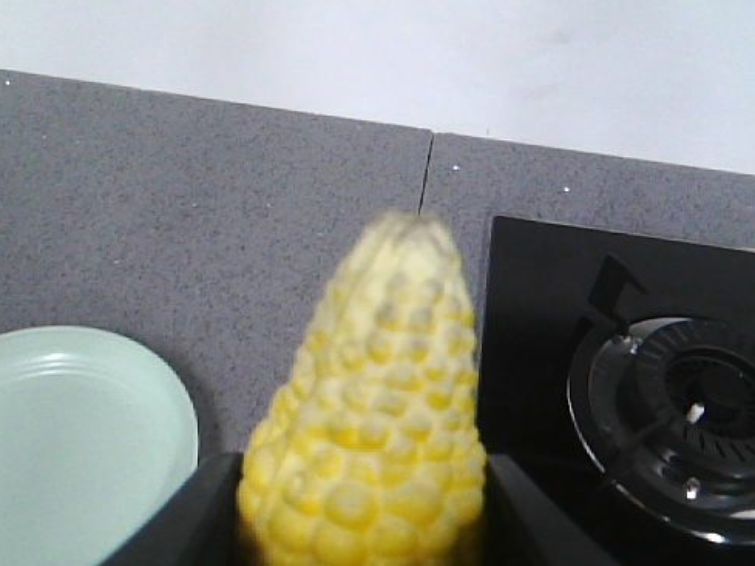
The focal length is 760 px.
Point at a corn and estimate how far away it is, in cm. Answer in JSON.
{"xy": [358, 491], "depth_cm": 9.4}
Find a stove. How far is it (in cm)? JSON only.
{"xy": [667, 386], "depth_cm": 49.5}
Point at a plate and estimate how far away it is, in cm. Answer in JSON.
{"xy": [40, 443], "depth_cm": 47.6}
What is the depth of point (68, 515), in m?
0.447
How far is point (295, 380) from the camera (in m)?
0.105
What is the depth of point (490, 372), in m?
0.529
